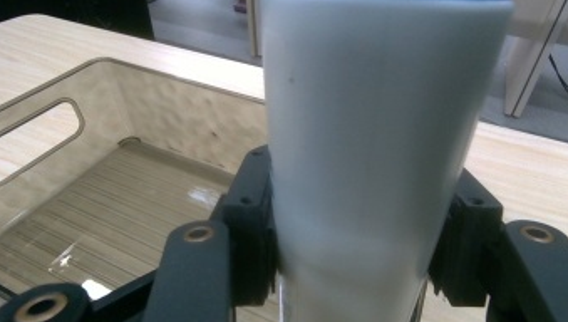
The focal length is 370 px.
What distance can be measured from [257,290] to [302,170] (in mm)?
33

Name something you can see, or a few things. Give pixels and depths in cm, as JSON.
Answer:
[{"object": "white bottle", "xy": [376, 155], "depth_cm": 5.5}]

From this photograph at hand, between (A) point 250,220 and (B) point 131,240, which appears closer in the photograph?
(A) point 250,220

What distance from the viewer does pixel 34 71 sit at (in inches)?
16.76

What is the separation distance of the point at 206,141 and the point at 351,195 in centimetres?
23.8

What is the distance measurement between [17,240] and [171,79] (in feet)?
0.478

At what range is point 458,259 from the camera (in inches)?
2.92

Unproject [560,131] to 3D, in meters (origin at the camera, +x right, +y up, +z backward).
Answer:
(1.086, 0.114, -1.342)

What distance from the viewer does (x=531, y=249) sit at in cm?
6.1

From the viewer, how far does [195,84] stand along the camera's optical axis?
0.838 ft

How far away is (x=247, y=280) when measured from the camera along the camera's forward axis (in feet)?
0.256

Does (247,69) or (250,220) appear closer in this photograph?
(250,220)

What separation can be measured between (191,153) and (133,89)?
0.215 feet

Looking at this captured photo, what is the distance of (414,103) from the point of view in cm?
4.9

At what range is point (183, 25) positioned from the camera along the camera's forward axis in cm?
206.6

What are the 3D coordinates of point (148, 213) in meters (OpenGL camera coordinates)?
(-0.096, -0.037, -0.267)

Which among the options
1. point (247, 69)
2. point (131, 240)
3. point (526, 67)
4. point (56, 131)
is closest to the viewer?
point (131, 240)

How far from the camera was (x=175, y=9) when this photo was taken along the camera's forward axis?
7.377 feet
